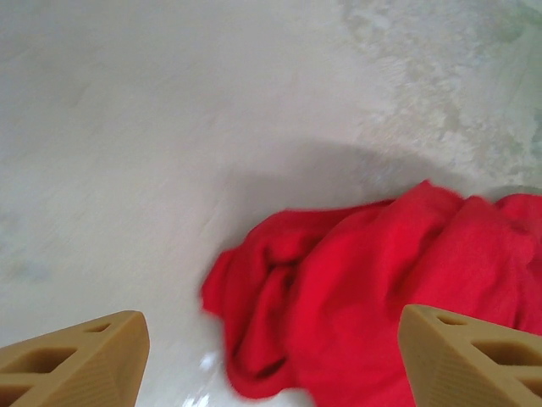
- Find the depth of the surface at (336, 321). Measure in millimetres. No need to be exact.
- 179 mm
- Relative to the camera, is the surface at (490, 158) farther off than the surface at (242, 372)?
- yes
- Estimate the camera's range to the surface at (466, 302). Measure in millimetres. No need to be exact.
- 187 mm
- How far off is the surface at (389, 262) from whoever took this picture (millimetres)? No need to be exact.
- 180 mm
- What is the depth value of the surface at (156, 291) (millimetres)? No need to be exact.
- 211 mm
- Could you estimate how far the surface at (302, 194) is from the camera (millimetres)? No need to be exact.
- 254 mm
